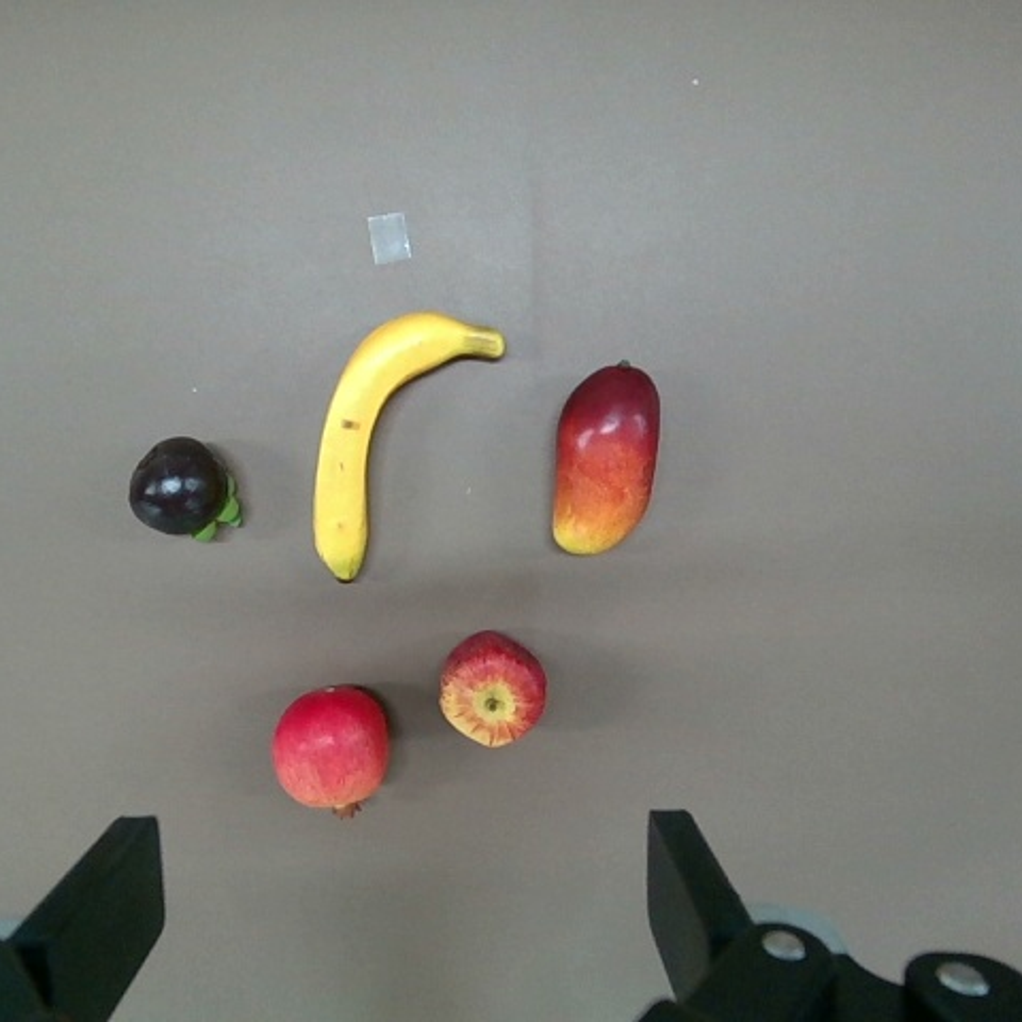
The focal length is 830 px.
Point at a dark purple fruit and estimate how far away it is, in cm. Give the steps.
Position in the image: (179, 486)
Edges: (137, 466), (225, 510)
Span in the image = sqrt((225 - 137)^2 + (510 - 466)^2) = 98 px
Real span: about 5.9 cm
Depth = focal length * real span / span in the image = 830 * 5.9 / 98 = 50.0 cm
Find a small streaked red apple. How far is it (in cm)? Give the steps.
Position in the image: (495, 686)
Edges: (443, 665), (542, 715)
Span in the image = sqrt((542 - 443)^2 + (715 - 665)^2) = 111 px
Real span: about 7.0 cm
Depth = focal length * real span / span in the image = 830 * 7.0 / 111 = 52.3 cm
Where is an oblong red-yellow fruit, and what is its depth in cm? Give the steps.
Position in the image: (603, 456)
Edges: (600, 552), (612, 367)
Span in the image = sqrt((612 - 600)^2 + (552 - 367)^2) = 185 px
Real span: about 11.4 cm
Depth = focal length * real span / span in the image = 830 * 11.4 / 185 = 51.1 cm
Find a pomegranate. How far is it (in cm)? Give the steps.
Position in the image: (333, 746)
Edges: (331, 688), (331, 810)
Span in the image = 810 - 688 = 122 px
Real span: about 7.7 cm
Depth = focal length * real span / span in the image = 830 * 7.7 / 122 = 52.4 cm
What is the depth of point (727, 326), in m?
0.54
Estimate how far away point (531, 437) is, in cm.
55.1
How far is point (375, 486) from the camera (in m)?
0.56
